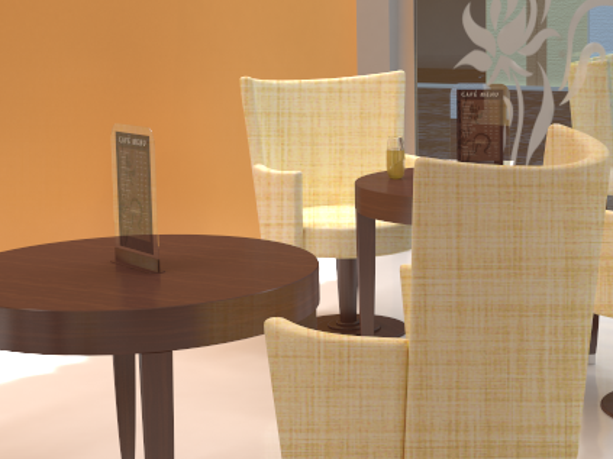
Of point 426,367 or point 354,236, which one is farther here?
point 354,236

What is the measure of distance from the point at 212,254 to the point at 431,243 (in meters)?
1.04

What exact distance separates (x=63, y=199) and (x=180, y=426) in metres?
1.39

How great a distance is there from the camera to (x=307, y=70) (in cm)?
631

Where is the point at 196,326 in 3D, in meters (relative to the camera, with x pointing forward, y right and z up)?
(2.69, -0.23, -0.20)

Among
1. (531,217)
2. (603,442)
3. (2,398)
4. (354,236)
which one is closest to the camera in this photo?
(531,217)

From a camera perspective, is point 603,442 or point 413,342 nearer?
point 413,342

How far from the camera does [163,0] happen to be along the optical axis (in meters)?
5.44

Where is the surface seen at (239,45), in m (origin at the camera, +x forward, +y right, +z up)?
(5.87, -0.30, 0.84)

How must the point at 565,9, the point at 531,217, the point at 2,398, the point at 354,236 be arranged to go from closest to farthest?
the point at 531,217 < the point at 2,398 < the point at 354,236 < the point at 565,9

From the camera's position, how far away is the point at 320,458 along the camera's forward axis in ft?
8.13

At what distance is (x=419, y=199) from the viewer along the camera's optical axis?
2.25 meters

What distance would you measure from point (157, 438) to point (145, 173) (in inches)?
25.0

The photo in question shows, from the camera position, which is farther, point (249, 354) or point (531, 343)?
point (249, 354)

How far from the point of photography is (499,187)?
2.26 metres

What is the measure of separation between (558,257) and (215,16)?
3597mm

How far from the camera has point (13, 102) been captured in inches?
191

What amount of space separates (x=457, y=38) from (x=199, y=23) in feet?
4.72

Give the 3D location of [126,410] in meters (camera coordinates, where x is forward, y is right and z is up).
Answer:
(3.52, -0.48, -0.48)

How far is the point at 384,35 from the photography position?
6534mm

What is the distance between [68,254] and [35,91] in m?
1.82

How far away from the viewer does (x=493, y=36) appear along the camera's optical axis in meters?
6.26

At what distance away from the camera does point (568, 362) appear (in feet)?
8.13
